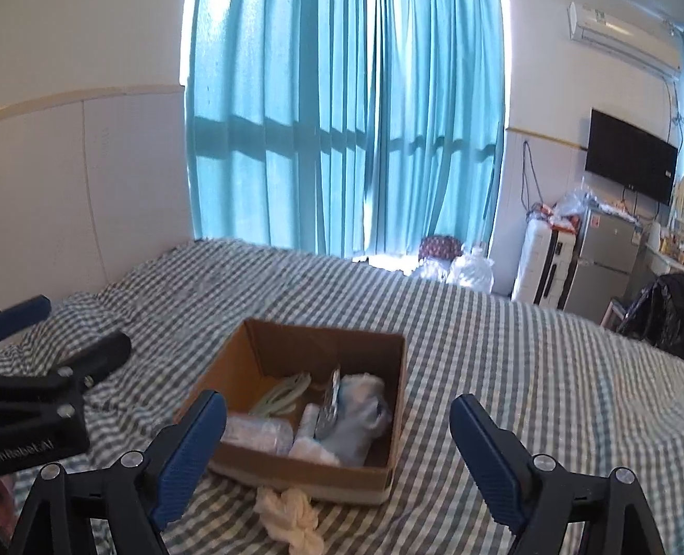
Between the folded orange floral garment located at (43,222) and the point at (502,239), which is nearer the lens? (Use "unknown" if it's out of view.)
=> unknown
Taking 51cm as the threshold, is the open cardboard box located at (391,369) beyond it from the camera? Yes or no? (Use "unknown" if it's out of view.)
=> no
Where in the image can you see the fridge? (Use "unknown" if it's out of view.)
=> (599,260)
